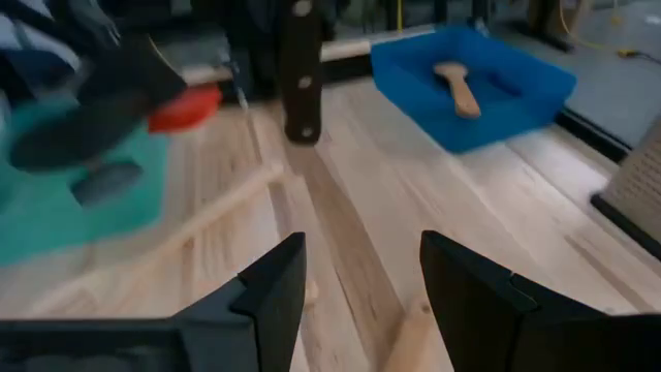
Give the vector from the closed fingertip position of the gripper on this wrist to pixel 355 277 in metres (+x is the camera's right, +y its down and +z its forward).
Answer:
(0.006, 0.067, 0.201)

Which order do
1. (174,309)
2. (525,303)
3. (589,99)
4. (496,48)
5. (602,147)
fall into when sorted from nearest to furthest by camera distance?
1. (525,303)
2. (174,309)
3. (602,147)
4. (496,48)
5. (589,99)

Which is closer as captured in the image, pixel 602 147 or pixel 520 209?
pixel 520 209

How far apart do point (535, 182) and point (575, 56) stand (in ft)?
9.488

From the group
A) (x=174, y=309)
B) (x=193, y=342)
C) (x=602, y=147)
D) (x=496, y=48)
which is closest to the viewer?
(x=193, y=342)

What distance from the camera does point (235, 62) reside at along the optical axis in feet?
1.998

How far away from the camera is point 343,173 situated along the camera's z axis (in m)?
0.422

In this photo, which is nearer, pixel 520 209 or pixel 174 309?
pixel 174 309

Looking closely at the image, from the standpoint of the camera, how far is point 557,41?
267.2cm

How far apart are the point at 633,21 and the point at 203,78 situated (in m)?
3.961

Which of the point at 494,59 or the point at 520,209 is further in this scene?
the point at 494,59

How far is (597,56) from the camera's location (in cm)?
254.7

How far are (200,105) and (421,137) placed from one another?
0.944 ft

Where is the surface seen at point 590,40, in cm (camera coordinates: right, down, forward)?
(211.2, -120.6, 276.7)

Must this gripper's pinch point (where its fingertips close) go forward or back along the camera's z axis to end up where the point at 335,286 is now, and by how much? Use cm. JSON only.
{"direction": "forward", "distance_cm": 19.5}

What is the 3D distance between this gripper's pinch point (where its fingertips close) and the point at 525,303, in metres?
0.053

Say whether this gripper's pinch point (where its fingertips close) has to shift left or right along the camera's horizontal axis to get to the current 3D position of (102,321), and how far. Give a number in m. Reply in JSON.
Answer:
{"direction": "left", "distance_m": 0.036}

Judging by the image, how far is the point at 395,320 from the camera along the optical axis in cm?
27.7

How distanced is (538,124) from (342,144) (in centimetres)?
27.0

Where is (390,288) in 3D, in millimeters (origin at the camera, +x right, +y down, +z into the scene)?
(48, 93, 299)

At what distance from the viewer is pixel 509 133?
446mm

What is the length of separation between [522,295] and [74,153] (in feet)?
1.357

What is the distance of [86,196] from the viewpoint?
11.77 inches

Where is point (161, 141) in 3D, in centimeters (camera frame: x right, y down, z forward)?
(-24.1, -6.0, 45.6)

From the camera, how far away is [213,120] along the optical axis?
0.536m

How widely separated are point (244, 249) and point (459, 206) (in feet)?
0.770

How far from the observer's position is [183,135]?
1.663ft
